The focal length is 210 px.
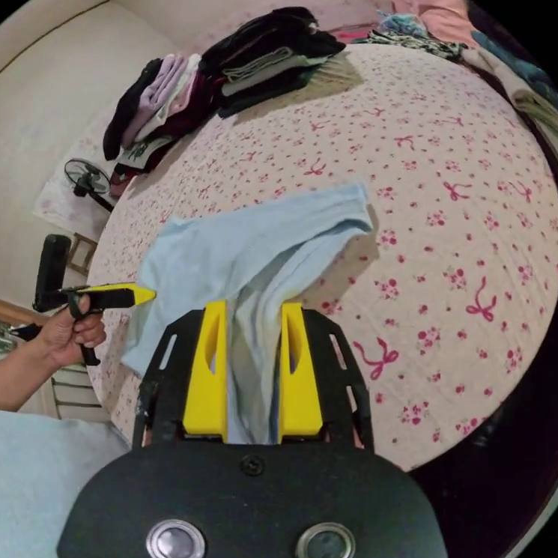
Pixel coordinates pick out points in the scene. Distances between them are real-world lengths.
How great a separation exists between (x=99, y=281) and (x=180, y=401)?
1.939 ft

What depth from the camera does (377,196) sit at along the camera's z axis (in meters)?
0.17

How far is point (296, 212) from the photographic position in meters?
0.18

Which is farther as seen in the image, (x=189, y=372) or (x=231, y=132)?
(x=231, y=132)

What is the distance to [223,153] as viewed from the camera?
0.35 m

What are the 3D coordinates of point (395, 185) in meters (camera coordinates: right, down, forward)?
(0.107, -0.086, 0.169)

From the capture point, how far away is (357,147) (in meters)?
0.21

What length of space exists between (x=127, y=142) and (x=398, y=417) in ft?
2.88

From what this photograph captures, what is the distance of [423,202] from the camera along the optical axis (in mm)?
151

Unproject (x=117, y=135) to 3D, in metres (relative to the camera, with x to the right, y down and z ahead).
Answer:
(-0.460, -0.457, 0.435)

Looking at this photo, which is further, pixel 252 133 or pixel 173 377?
pixel 252 133

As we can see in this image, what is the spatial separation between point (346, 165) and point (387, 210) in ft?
0.25

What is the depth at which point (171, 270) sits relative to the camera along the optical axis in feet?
0.81

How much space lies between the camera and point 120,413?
0.680 feet

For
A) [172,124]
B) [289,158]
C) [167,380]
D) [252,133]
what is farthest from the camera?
[172,124]

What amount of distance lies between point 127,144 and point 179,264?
629mm

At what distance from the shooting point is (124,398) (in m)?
0.21

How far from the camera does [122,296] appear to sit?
0.21 m

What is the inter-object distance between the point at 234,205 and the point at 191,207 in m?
0.10

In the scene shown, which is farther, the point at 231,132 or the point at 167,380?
the point at 231,132

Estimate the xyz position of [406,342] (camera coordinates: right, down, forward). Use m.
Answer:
(0.085, 0.039, 0.121)

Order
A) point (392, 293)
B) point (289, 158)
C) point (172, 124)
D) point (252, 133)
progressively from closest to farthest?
point (392, 293)
point (289, 158)
point (252, 133)
point (172, 124)

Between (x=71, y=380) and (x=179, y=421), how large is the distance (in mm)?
922
